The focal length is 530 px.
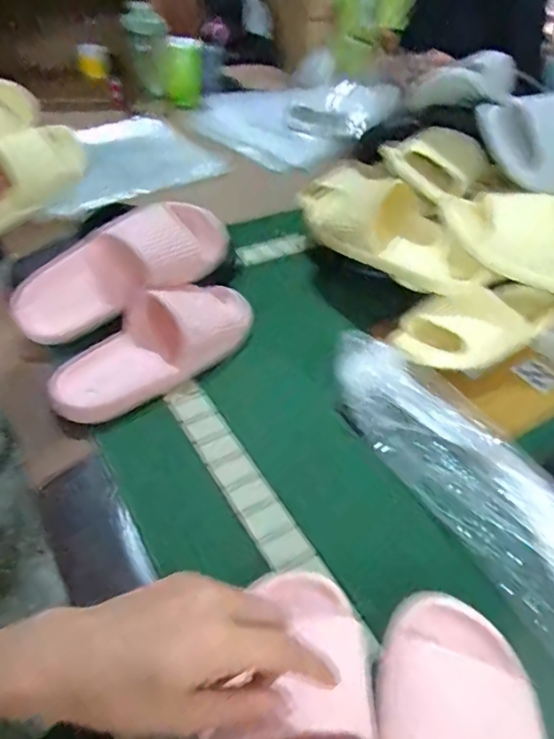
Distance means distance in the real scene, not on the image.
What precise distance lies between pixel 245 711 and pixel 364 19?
2548 millimetres

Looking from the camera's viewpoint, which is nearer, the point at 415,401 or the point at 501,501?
the point at 501,501

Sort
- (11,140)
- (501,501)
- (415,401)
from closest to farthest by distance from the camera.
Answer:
(501,501) < (415,401) < (11,140)

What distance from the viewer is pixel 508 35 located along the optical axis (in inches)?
56.03

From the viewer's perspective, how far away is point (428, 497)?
20.01 inches

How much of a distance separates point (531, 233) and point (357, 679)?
49.8cm

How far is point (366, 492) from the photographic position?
602mm

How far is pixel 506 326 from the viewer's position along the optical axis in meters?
0.657

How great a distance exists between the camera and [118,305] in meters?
0.642

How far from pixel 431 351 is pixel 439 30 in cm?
122.3

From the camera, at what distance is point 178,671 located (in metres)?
0.248

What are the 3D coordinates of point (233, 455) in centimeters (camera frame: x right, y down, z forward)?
(-4.3, 8.6, 52.9)

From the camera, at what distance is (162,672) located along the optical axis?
246 mm

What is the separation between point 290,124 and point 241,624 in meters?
1.312

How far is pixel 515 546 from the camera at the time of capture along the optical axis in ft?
1.519

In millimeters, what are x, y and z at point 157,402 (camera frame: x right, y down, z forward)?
(-131, 36, 577)

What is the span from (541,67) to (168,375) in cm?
150.7

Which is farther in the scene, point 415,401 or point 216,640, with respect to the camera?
point 415,401

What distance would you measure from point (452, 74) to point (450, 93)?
0.082ft

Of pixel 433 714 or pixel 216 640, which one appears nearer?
pixel 216 640

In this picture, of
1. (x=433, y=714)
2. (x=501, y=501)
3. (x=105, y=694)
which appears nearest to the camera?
(x=105, y=694)

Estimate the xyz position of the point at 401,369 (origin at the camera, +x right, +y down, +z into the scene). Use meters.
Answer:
(0.134, 0.000, 0.565)

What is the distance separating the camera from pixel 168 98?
1376mm
